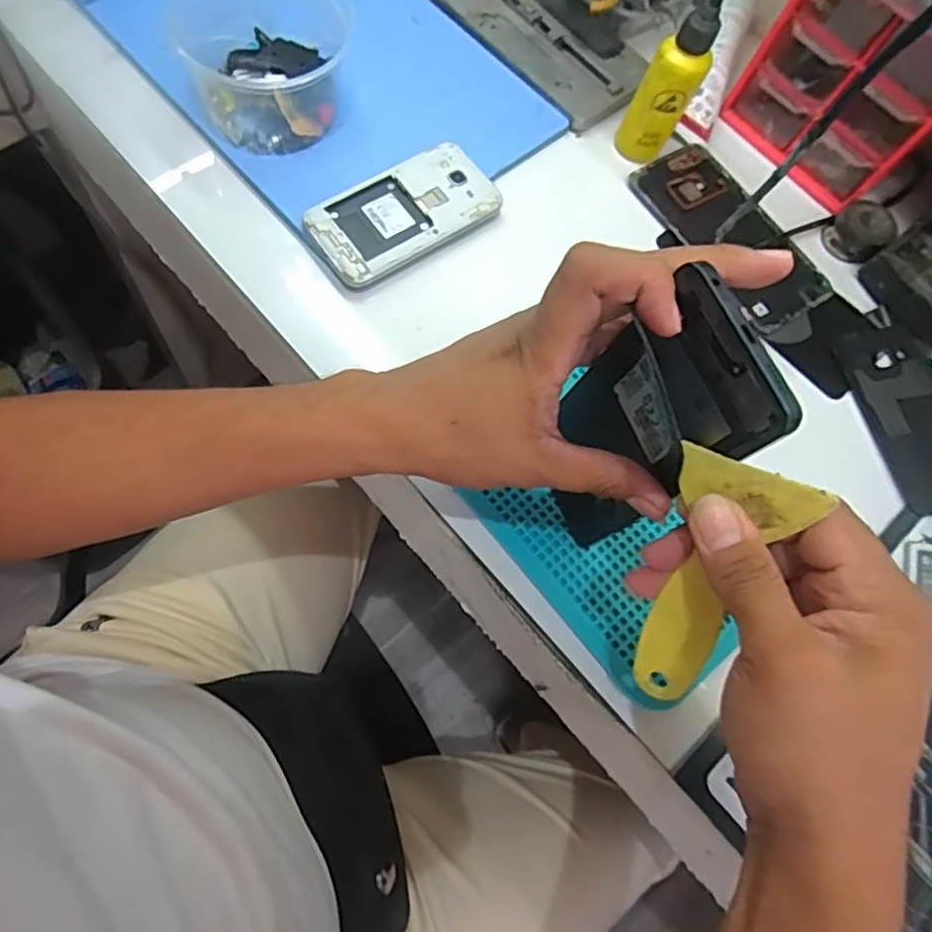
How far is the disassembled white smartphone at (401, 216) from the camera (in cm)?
42.6
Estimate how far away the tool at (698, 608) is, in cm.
26.8
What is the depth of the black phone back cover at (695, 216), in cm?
44.8
